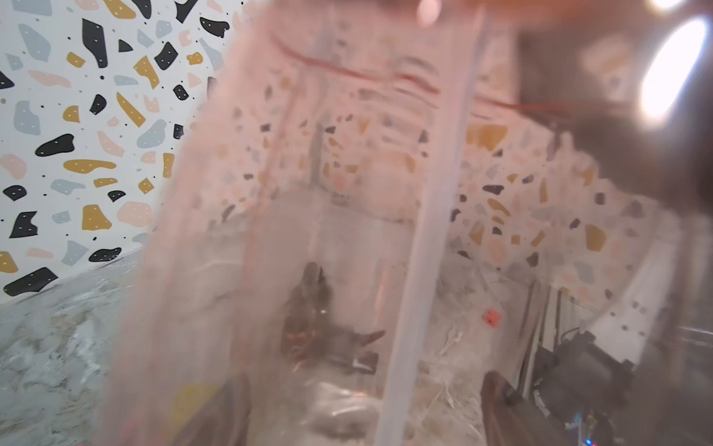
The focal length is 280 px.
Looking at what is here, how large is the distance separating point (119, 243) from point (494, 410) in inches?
27.67

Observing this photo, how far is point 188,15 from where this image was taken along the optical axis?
1.786 ft

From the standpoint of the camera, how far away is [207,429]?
0.236 feet

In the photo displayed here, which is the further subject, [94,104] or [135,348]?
[94,104]

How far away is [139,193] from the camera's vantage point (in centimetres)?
57.1

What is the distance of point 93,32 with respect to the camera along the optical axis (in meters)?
0.448

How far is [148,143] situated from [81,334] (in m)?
0.320

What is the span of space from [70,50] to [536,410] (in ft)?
2.143

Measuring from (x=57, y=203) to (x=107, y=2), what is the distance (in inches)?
11.93

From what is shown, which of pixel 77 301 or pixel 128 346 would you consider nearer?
pixel 128 346

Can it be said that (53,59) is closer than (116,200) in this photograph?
Yes

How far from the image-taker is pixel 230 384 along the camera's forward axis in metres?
0.083

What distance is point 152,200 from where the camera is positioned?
59.2 centimetres

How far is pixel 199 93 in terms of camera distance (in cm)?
60.3

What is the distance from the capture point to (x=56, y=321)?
441 mm

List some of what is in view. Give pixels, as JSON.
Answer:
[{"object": "dip tube", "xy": [424, 241]}]

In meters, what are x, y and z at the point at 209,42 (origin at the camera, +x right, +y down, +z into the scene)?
(-0.298, -0.344, 0.590)

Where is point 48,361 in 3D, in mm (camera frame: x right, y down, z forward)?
(-412, 173, 394)
